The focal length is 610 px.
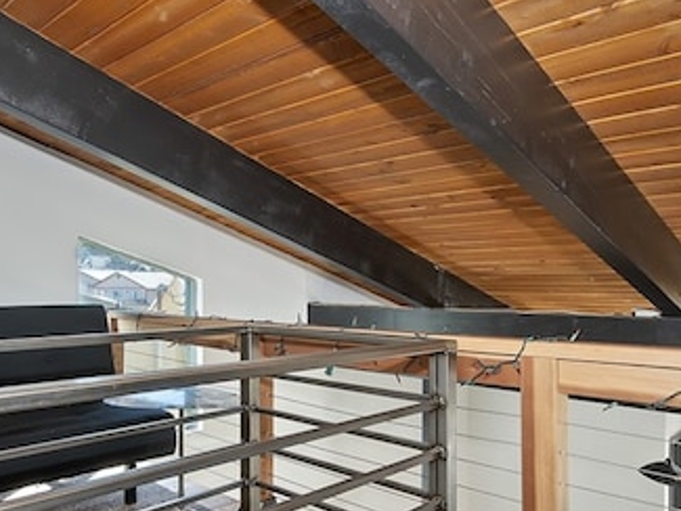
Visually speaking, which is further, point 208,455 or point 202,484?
point 202,484

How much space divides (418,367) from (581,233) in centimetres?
133

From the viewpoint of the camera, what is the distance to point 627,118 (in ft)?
8.07

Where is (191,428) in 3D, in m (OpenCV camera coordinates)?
(-0.99, 1.15, 3.87)

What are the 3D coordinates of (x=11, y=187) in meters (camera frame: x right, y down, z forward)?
(-1.68, -0.35, 2.91)

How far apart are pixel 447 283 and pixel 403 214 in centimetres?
102

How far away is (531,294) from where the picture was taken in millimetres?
4590

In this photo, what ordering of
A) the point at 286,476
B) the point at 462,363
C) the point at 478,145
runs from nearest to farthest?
the point at 462,363 → the point at 478,145 → the point at 286,476

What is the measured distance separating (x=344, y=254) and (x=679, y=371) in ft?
7.68

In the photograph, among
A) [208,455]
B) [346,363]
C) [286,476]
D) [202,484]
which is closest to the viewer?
[208,455]

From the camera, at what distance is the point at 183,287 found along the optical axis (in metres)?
3.88

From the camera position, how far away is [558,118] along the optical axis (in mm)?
2387

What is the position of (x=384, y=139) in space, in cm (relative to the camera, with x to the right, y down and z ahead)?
(17, -50, 282)

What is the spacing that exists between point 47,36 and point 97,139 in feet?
1.39

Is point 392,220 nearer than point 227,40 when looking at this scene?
No

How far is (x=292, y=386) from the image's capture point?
463 centimetres

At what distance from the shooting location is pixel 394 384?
4.09m

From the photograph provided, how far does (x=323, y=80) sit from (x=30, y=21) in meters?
1.13

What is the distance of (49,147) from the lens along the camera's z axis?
10.0ft

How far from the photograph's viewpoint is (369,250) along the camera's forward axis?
3.84 metres

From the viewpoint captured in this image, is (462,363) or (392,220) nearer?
(462,363)

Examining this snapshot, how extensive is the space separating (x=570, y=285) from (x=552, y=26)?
8.46 feet

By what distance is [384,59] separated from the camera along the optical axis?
182 centimetres
